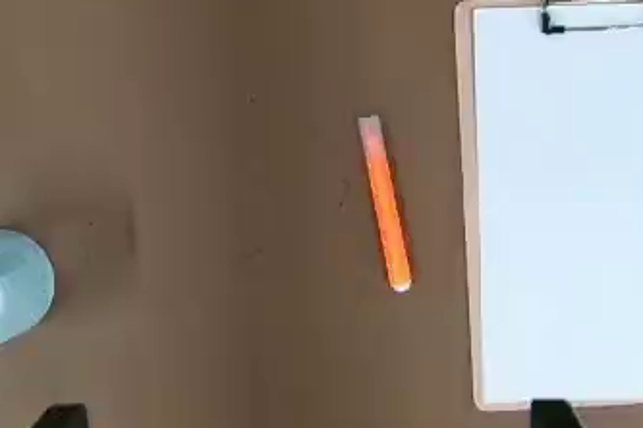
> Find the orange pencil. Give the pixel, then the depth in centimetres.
column 385, row 228, 56 cm
